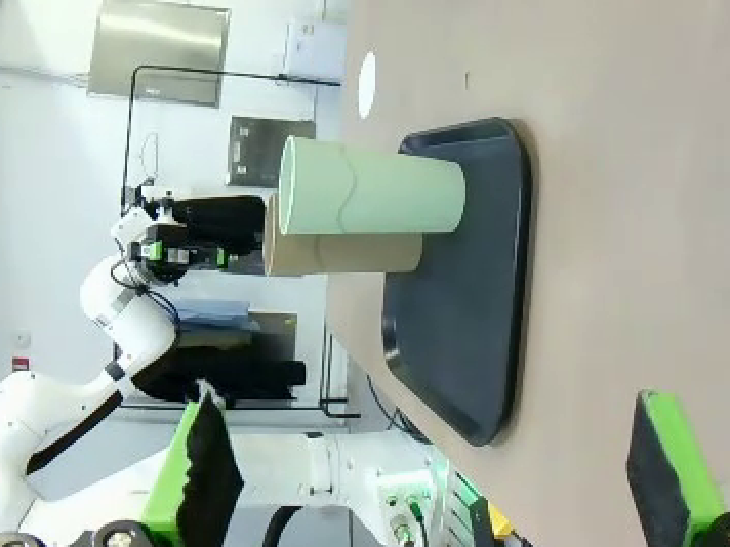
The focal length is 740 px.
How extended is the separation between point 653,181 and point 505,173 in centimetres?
19.0

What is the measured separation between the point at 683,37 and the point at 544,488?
1.026ft

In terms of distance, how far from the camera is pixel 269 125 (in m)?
4.385

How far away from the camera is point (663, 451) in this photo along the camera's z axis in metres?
0.111

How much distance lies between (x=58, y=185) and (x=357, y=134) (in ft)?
11.541

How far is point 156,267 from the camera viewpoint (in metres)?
1.074

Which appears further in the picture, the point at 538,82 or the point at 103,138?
the point at 103,138

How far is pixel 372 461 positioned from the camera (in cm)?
108.4

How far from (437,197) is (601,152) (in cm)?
22.5

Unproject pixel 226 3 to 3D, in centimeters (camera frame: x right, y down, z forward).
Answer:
(-86.4, -162.9, 428.0)

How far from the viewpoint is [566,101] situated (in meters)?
0.483

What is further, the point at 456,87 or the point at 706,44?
the point at 456,87

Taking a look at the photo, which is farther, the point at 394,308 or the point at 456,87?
the point at 394,308

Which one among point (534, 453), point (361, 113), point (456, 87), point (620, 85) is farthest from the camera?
point (361, 113)

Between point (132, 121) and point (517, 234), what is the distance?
4031 mm

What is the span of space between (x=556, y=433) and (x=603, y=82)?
0.234m

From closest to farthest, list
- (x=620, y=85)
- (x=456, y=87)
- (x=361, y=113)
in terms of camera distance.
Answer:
(x=620, y=85) → (x=456, y=87) → (x=361, y=113)

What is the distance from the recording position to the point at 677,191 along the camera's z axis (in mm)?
366

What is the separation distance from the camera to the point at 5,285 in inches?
158.94

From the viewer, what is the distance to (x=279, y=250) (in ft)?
2.387

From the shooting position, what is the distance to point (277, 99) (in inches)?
173.00

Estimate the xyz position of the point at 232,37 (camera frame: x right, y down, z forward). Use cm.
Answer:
(-81.6, -140.9, 430.1)

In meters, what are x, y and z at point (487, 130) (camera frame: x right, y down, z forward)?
(0.099, -0.117, 0.594)
